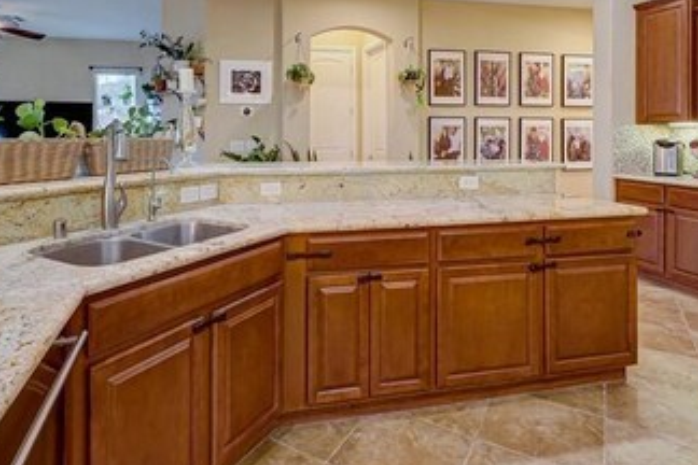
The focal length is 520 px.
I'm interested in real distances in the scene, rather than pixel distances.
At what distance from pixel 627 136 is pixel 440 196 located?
247 cm

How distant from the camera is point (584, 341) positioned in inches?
106

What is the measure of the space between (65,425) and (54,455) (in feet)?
0.24

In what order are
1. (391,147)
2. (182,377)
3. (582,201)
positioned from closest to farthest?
(182,377) < (582,201) < (391,147)

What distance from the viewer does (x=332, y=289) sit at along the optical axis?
2.27m

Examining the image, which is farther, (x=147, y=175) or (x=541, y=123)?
(x=541, y=123)

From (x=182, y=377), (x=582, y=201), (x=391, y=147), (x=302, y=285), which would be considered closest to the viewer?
(x=182, y=377)

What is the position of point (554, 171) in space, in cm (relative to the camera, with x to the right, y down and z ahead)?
(124, -41, 326)

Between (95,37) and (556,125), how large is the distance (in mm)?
7497

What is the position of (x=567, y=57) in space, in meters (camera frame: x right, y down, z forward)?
(2.79, -2.31, 6.60)

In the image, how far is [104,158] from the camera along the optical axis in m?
2.18

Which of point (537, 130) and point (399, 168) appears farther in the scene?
point (537, 130)

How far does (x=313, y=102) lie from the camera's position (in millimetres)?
6171

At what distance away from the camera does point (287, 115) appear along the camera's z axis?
5509 millimetres

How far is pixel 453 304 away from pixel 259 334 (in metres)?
0.89

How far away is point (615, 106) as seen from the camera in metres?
4.46

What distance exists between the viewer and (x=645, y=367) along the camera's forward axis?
3062mm

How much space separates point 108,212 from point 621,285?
2387 millimetres

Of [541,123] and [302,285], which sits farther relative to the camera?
[541,123]

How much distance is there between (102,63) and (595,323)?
8.70 m

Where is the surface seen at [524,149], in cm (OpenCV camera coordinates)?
(217, -111, 661)

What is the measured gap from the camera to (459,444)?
234 cm

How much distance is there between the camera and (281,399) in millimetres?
2294
